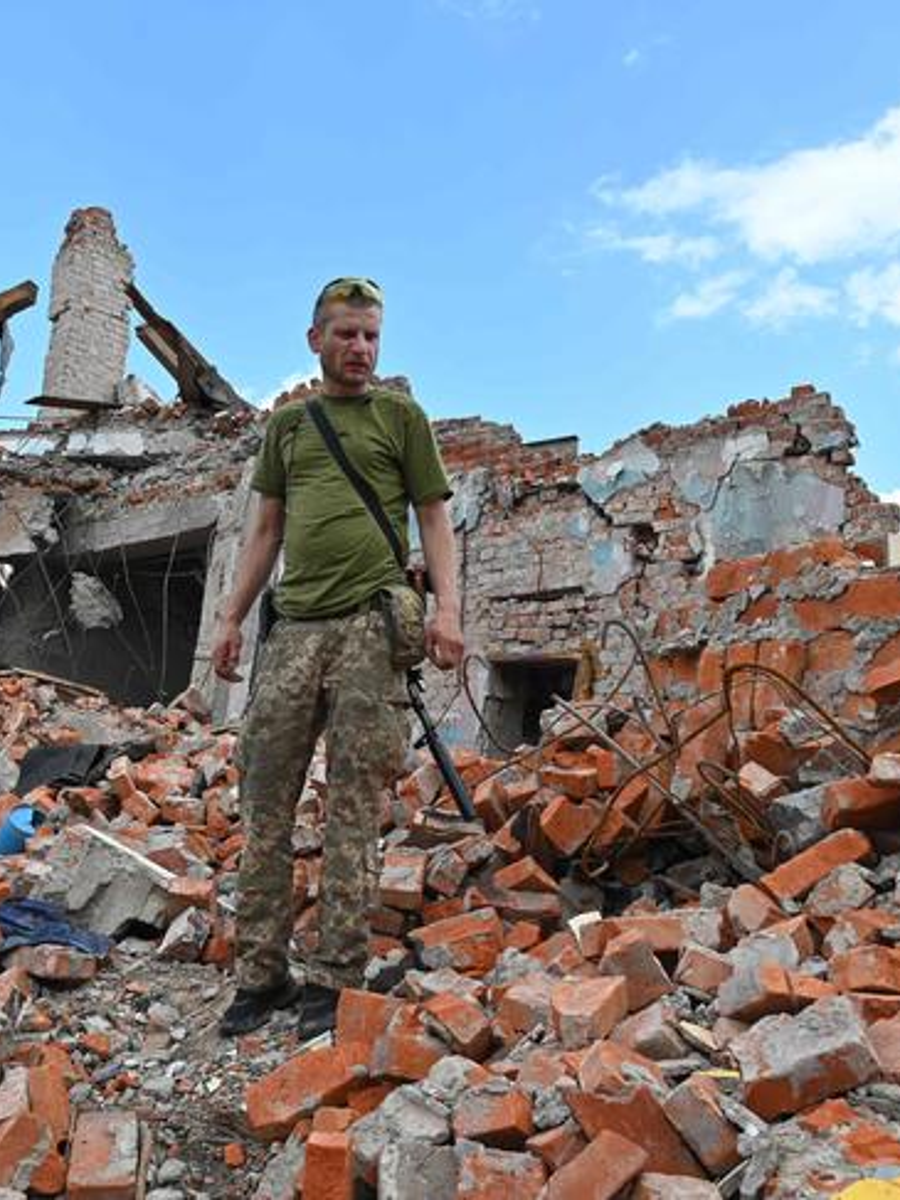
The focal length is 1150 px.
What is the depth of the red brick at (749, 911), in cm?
252.0
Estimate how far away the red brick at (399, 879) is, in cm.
323.2
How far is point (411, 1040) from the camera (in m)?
2.15
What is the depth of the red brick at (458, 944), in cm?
289.3
